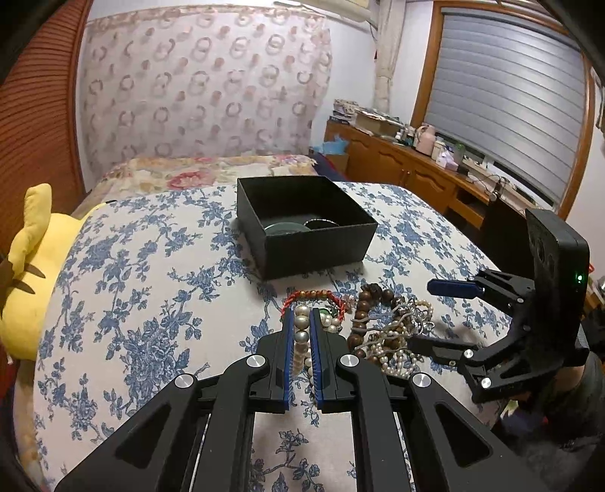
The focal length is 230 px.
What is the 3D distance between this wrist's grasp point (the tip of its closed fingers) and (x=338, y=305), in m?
0.097

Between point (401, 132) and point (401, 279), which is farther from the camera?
point (401, 132)

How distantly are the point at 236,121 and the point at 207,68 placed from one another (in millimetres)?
592

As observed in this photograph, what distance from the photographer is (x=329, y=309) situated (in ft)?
0.712

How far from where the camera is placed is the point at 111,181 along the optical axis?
0.847 meters

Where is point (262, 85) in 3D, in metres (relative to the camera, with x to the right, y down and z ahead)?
(-0.345, -1.509, 1.615)

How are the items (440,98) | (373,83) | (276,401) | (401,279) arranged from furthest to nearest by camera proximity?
(373,83)
(440,98)
(401,279)
(276,401)

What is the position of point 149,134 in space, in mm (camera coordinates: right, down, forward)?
(-1296, -1040, 1458)

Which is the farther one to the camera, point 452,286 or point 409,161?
point 409,161

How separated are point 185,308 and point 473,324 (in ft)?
1.060

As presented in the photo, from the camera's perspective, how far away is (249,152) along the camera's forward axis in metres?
2.000

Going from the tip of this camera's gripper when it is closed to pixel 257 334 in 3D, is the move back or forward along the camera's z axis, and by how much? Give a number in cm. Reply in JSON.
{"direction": "forward", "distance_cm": 5.3}

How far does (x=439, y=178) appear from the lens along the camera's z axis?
1211 millimetres

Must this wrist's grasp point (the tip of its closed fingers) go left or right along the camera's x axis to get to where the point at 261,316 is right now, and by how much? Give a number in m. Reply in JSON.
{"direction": "left", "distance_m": 0.036}

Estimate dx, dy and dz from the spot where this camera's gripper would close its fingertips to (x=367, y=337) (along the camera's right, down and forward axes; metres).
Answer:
(0.059, 0.037, 0.065)

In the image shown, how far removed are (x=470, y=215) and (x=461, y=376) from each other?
125.1 cm

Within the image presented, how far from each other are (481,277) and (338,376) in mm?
211

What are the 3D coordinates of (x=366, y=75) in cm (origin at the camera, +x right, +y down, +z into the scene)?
(67.4, -191.7, 183.2)

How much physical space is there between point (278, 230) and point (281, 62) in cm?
209.4

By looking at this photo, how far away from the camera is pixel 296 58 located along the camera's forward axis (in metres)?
1.523

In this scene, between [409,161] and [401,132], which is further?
[401,132]

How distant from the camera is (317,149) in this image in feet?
6.365

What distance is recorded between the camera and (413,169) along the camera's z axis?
1.371 m

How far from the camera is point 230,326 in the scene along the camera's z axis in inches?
7.28

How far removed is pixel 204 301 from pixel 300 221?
178 millimetres

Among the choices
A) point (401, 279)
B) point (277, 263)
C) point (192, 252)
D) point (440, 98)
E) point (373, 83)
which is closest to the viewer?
point (277, 263)

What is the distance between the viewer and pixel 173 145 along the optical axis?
1632 mm
